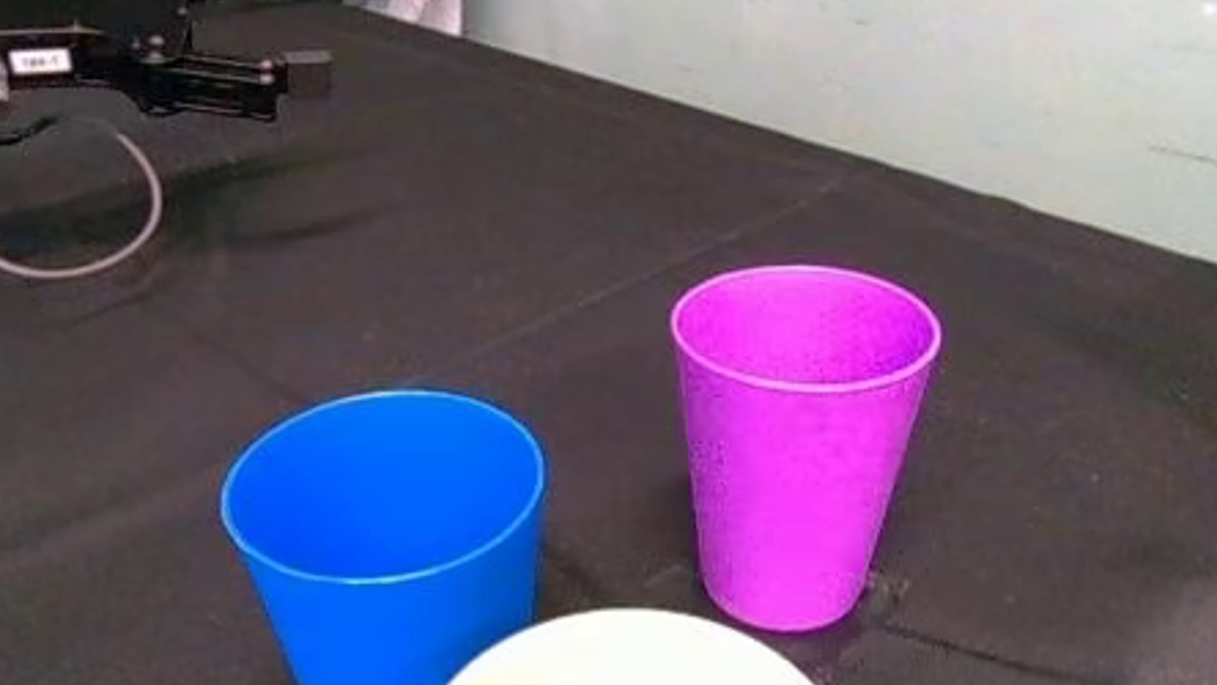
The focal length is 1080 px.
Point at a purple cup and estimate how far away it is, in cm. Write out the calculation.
Position in the image: (804, 360)
Edge pixels: (799, 268), (840, 619)
Size in the image = sqrt((840 - 799)^2 + (619 - 268)^2) = 353 px
Physical size: about 9.5 cm
Distance from the camera = focal length * physical size / size in the image = 1080 * 9.5 / 353 = 29.1 cm
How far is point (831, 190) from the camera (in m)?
0.54
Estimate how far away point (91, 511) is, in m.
0.34
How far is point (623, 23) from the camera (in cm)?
104.8
